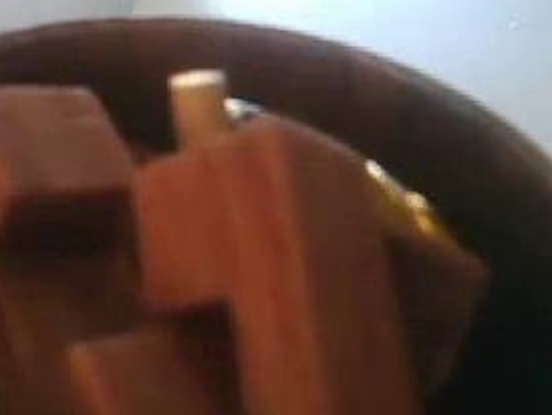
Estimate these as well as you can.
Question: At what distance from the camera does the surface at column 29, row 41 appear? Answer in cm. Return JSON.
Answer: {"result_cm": 10.7}

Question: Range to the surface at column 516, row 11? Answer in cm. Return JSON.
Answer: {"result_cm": 51.0}

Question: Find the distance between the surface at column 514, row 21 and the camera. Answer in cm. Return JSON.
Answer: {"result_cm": 50.4}

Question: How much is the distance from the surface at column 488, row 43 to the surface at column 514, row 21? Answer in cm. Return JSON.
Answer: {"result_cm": 1.7}

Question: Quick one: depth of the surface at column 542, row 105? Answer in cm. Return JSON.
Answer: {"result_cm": 45.6}

